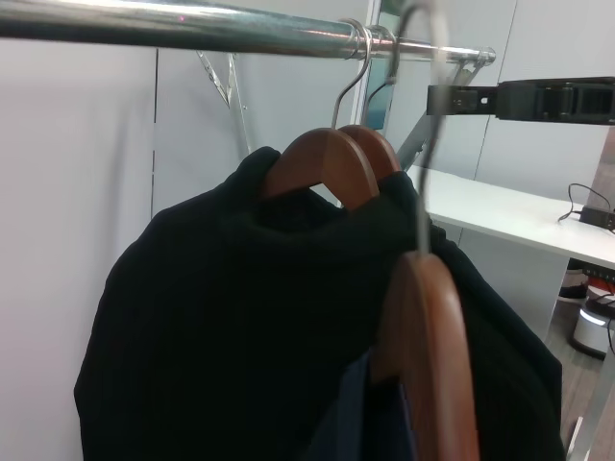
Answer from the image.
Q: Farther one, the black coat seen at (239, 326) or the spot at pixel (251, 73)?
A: the spot at pixel (251, 73)
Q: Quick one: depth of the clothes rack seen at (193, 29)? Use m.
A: 0.298m
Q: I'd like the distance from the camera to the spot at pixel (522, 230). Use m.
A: 1.616m
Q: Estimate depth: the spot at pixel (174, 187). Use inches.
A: 48.1in
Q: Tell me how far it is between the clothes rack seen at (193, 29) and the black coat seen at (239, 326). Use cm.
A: 25.5cm
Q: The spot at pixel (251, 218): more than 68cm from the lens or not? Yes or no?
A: no
